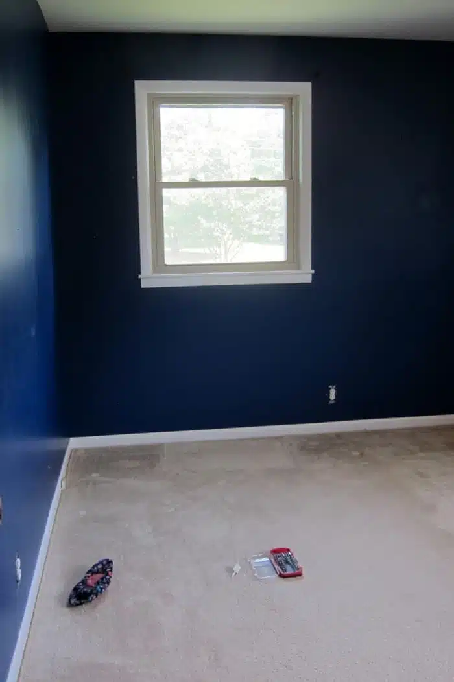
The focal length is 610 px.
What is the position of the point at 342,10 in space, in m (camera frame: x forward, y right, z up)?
(3.39, 0.64, 1.82)

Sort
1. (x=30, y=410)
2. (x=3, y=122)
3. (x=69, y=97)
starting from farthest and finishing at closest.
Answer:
(x=69, y=97)
(x=30, y=410)
(x=3, y=122)

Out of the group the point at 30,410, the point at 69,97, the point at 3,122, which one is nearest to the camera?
the point at 3,122

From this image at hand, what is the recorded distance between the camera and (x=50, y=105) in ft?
12.0

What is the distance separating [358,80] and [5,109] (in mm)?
2570

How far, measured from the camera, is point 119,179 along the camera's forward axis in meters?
3.82

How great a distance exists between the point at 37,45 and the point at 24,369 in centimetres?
176

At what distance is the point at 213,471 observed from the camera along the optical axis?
11.6ft

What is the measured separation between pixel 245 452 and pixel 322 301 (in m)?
1.12

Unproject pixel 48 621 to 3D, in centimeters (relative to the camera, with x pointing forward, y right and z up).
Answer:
(219, -64, -100)

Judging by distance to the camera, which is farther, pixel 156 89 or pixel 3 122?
pixel 156 89

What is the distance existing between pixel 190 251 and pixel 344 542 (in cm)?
209

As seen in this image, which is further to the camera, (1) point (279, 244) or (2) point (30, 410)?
(1) point (279, 244)

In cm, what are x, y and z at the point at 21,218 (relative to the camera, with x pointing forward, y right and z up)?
(251, -84, 50)

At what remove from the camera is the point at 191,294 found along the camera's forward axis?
397 cm

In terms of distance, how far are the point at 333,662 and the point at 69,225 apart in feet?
9.39

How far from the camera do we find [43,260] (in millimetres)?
3182

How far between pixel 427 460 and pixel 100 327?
217cm

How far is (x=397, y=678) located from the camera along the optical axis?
190cm

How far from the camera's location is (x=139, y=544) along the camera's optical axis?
272cm

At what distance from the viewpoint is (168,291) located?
394cm

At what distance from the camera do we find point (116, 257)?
388cm
